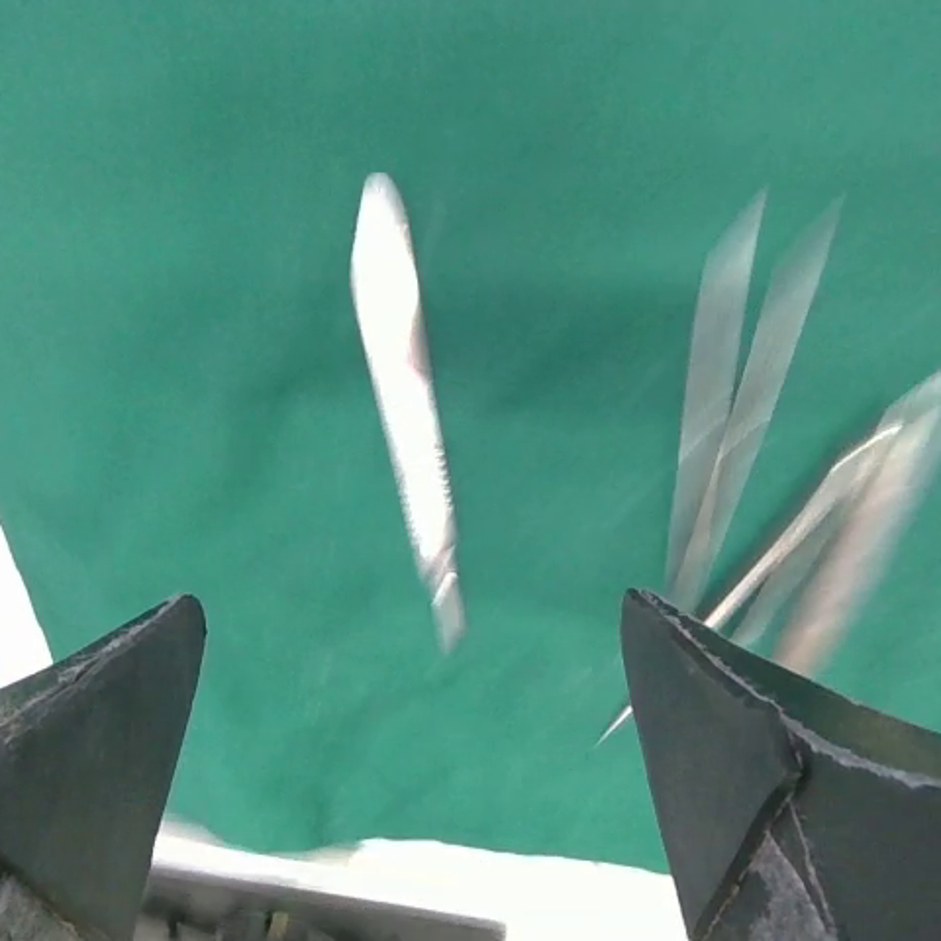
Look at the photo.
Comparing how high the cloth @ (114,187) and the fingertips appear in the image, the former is higher.
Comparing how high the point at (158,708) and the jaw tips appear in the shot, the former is lower.
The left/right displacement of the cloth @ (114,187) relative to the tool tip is 84 millimetres to the left.
